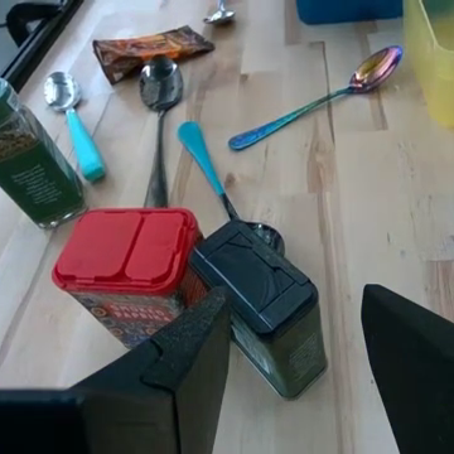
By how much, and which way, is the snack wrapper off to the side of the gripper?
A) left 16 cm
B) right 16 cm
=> A)
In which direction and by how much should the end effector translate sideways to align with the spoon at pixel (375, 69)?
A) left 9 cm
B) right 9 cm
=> B)
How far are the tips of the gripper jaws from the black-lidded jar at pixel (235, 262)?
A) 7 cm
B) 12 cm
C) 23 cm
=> A)
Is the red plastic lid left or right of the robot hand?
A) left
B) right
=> A)
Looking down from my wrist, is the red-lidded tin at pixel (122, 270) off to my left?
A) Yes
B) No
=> A)
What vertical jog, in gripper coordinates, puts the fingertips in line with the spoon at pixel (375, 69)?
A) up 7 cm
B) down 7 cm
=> A)
